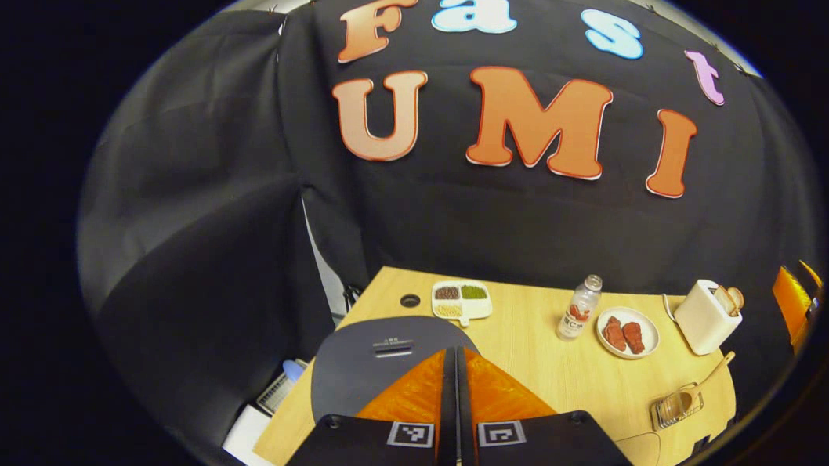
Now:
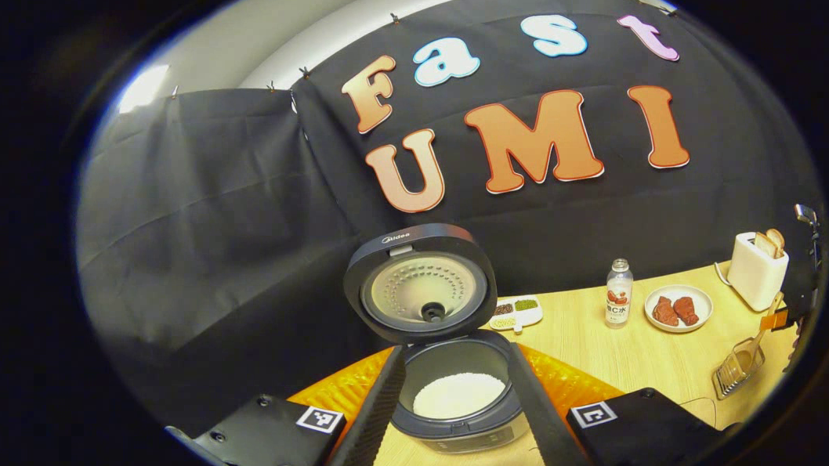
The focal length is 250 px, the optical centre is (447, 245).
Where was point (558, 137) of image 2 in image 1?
[568, 126]
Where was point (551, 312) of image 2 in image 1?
[500, 307]
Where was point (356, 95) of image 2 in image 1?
[354, 23]
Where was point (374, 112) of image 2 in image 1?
[365, 42]
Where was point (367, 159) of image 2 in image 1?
[335, 90]
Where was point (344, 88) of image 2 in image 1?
[344, 16]
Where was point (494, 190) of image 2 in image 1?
[473, 159]
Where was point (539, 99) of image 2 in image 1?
[565, 82]
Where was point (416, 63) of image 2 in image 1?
[441, 7]
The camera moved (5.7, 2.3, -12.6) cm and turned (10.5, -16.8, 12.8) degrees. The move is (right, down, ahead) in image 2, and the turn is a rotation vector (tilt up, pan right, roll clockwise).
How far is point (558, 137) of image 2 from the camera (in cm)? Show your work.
Same point in image 1: (568, 126)
Lens distortion: too large to triangulate
Depth by eye ~ 58.2 cm
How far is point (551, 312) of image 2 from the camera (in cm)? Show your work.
Same point in image 1: (500, 307)
Lens distortion: too large to triangulate
Depth by eye ~ 65.8 cm
